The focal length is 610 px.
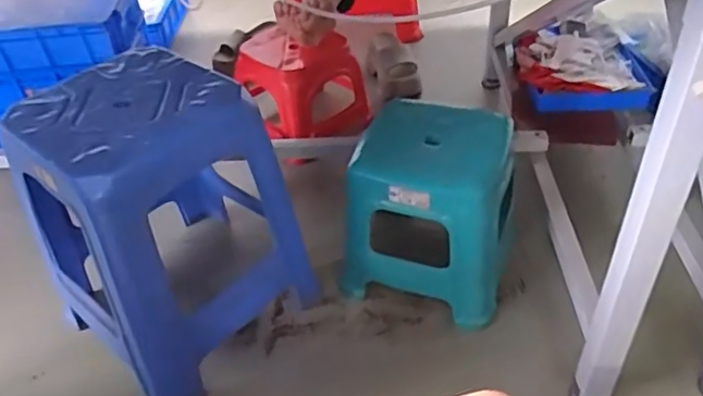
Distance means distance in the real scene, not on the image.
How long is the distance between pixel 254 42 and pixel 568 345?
0.956 meters

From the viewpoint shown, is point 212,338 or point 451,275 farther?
point 451,275

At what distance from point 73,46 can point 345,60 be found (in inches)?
24.70

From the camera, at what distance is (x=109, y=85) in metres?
0.918

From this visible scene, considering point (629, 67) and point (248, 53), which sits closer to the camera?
point (629, 67)

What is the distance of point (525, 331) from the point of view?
104.6cm

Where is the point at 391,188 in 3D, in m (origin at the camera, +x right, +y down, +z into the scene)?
(0.062, -0.014, 0.957)

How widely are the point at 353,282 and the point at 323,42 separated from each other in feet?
1.862

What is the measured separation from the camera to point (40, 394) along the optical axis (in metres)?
1.047

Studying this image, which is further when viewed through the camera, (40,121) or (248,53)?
(248,53)

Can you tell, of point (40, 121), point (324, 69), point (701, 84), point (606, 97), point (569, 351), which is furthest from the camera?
point (324, 69)

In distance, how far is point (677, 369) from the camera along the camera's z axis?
0.962 m

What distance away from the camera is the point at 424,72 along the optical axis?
194.6cm

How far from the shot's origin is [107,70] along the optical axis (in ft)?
3.151

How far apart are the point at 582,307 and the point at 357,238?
0.392 metres

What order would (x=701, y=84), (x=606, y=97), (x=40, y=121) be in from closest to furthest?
(x=701, y=84) → (x=40, y=121) → (x=606, y=97)

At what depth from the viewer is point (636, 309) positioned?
2.586 feet

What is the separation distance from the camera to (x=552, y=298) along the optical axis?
1.042 metres

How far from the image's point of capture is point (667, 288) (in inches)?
39.91

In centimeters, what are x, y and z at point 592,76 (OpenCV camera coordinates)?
(48.8, -24.6, 124.3)

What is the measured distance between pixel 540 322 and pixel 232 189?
2.039ft

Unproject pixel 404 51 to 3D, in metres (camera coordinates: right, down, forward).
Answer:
(0.141, -0.391, 1.640)

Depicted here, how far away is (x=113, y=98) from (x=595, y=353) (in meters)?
0.772
